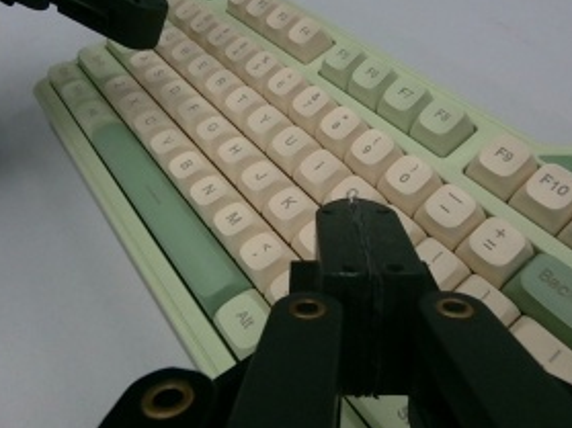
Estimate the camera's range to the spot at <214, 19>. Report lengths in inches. roughly 9.5 inches
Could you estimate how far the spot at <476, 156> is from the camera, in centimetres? roughly 15.2 centimetres
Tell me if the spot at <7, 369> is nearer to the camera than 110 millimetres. no
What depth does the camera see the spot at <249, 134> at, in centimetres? roughly 19.4 centimetres
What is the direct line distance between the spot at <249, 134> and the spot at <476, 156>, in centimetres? roughly 9.4 centimetres
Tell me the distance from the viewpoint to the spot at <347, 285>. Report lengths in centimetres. roughly 7.5 centimetres
